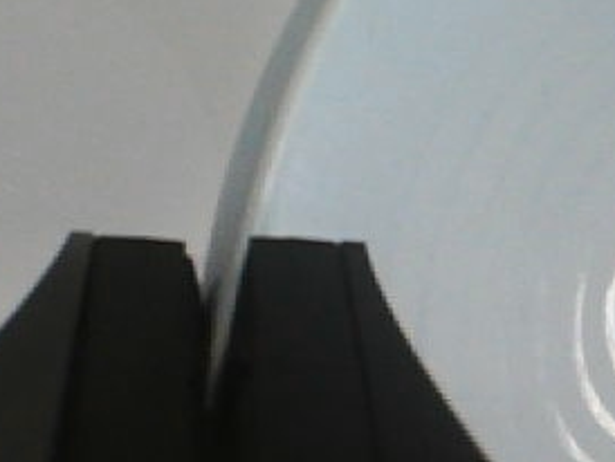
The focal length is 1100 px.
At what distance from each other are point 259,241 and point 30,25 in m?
0.170

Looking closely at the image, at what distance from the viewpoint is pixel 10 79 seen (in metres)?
0.262

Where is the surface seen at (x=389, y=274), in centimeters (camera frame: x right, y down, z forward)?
(1.0, 0.5, 14.5)

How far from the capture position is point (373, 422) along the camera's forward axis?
0.292 ft

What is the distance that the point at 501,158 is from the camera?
0.493ft

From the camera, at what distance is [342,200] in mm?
139

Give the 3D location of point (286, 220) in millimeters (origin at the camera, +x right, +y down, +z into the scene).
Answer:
(-3, -1, 136)

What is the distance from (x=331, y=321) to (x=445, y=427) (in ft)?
0.053

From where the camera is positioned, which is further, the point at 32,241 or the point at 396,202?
the point at 32,241

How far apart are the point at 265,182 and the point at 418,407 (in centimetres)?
4.8

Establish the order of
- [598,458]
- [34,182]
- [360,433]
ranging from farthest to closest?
[34,182], [598,458], [360,433]

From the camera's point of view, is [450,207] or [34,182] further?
[34,182]

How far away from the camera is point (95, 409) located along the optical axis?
0.087 m

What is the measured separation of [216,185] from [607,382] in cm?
14.9

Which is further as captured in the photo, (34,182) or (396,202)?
(34,182)

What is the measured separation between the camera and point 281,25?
30.4 cm

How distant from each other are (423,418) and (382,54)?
5.9 cm

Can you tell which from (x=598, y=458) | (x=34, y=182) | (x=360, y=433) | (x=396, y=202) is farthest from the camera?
(x=34, y=182)

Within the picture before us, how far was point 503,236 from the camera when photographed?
0.503 feet

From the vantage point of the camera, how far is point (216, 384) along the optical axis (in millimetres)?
105

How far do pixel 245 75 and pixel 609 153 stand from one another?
0.155 m

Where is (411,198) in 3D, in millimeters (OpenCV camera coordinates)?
(13, -4, 144)

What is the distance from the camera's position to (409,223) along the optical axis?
0.145 m
